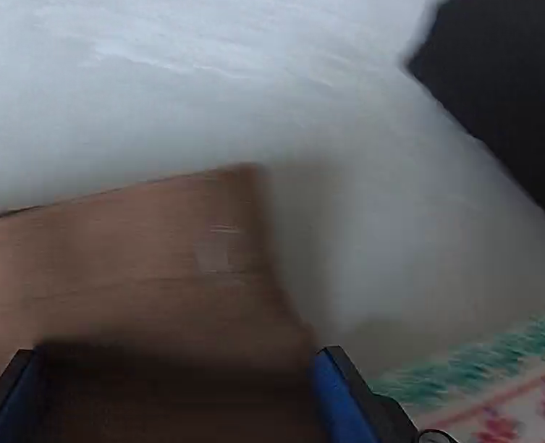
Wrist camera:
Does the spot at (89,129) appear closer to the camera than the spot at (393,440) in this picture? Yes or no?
No
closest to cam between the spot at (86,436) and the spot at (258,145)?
The spot at (86,436)
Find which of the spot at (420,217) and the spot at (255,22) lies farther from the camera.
The spot at (255,22)
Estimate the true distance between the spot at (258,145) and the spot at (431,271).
3.3 inches
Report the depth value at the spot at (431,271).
6.0 inches
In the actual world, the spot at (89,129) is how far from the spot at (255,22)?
4.9 inches
